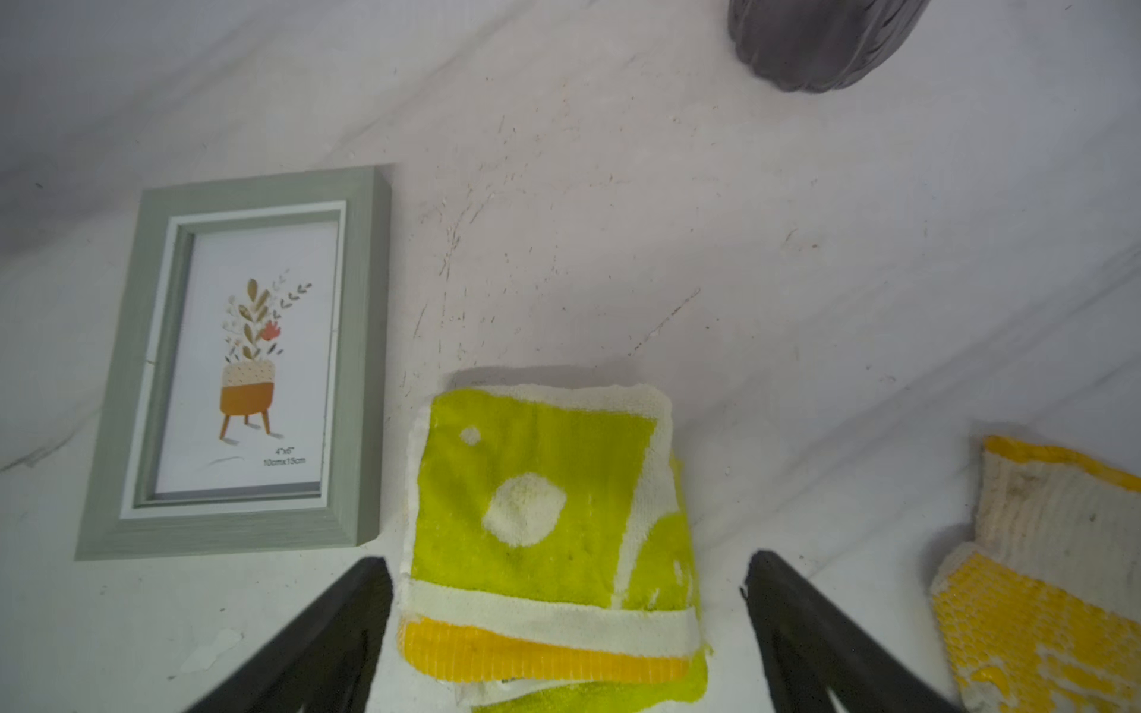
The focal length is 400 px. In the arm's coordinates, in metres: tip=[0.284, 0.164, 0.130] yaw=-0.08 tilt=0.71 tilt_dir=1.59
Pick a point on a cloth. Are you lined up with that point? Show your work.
Cloth: pixel (544, 512)
Going straight down, the gripper lands at: (581, 521)
Gap right in the picture ~ -0.017 m
Gap up in the picture ~ 0.003 m
Picture right, in the arm's axes = (cos(yaw), sin(yaw)) = (cos(-0.08), sin(-0.08)) = (0.997, -0.080)
Picture up, in the arm's axes = (-sin(yaw), cos(yaw)) = (0.080, 0.997)
Move = gap right * picture right + gap up * picture up = -0.017 * (0.997, -0.080) + 0.003 * (0.080, 0.997) = (-0.017, 0.004) m
Goal = tip + move = (0.284, 0.164) + (-0.017, 0.004) = (0.267, 0.168) m
Length of the move = sqrt((-0.017)**2 + 0.004**2) = 0.017 m
Lined up (within 0.02 m)? 0.017 < 0.02, so yes
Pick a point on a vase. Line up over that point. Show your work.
Vase: pixel (821, 44)
Going straight down, the gripper lands at: (581, 521)
Gap right in the picture ~ 0.132 m
Gap up in the picture ~ 0.231 m
Picture right, in the arm's axes = (cos(yaw), sin(yaw)) = (cos(-0.08), sin(-0.08)) = (0.997, -0.080)
Picture up, in the arm's axes = (-sin(yaw), cos(yaw)) = (0.080, 0.997)
Move = gap right * picture right + gap up * picture up = 0.132 * (0.997, -0.080) + 0.231 * (0.080, 0.997) = (0.150, 0.220) m
Goal = tip + move = (0.284, 0.164) + (0.150, 0.220) = (0.434, 0.384) m
Length of the move = sqrt(0.150**2 + 0.220**2) = 0.266 m
Lined up before moving (within 0.02 m)? 0.266 >= 0.02, so no
